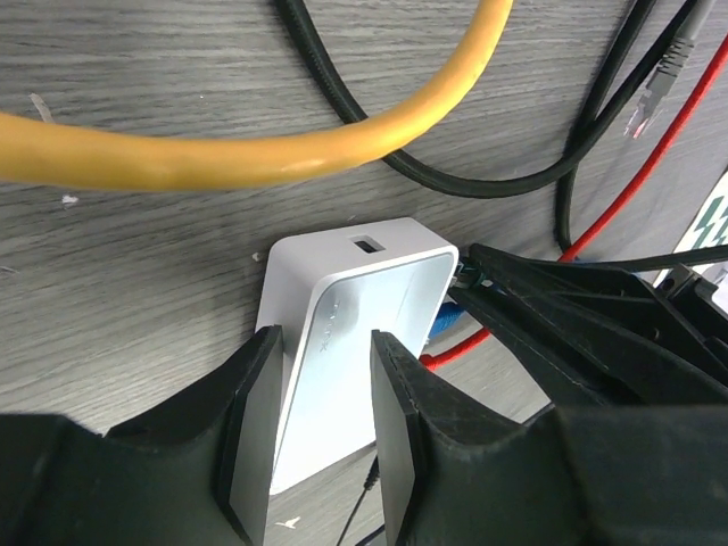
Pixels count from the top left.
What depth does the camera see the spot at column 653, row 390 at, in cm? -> 17.9 centimeters
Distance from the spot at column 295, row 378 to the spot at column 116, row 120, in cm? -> 9.0 centimeters
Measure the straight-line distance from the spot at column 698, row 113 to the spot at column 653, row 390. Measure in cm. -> 24.0 centimeters
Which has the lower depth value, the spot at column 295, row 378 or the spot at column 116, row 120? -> the spot at column 116, row 120
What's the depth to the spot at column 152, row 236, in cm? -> 12.1 centimeters
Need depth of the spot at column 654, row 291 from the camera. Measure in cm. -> 21.7 centimeters
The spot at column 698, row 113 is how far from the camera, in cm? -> 33.1 centimeters
